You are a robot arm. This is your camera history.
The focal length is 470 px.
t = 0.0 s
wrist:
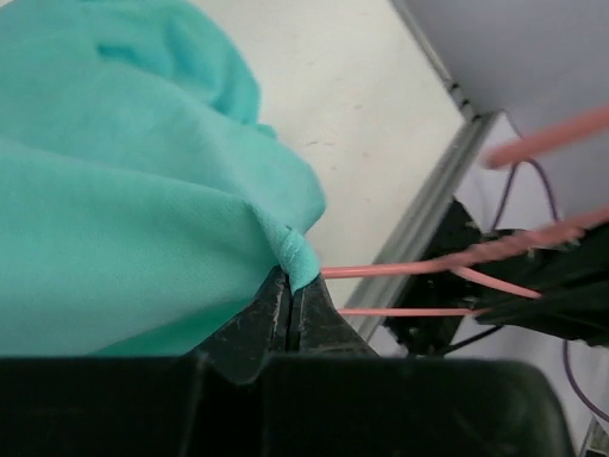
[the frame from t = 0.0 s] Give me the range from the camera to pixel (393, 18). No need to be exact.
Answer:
23 inches
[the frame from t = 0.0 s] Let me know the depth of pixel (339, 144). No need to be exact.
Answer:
20 inches
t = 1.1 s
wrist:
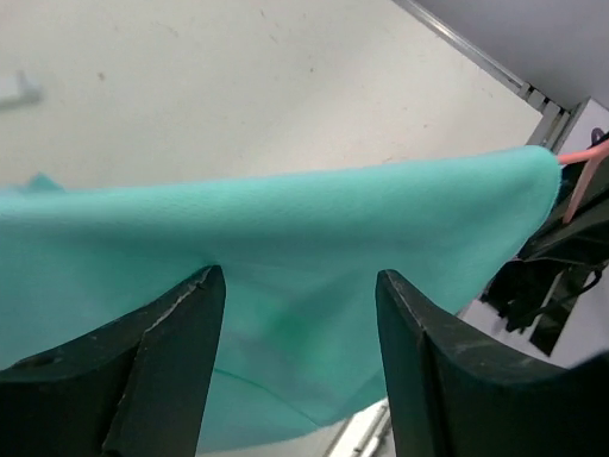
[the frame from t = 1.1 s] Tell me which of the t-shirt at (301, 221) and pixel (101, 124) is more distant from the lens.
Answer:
pixel (101, 124)
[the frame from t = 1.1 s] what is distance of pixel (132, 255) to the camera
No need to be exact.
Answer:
6 inches
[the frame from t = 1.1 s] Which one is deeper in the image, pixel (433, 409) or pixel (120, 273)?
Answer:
pixel (120, 273)
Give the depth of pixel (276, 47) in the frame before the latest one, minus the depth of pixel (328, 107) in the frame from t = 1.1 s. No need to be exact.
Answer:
-6 inches
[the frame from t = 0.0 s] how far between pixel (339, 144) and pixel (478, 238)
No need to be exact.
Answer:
9 inches
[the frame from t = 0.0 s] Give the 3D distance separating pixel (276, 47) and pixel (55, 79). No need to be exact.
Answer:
9 inches
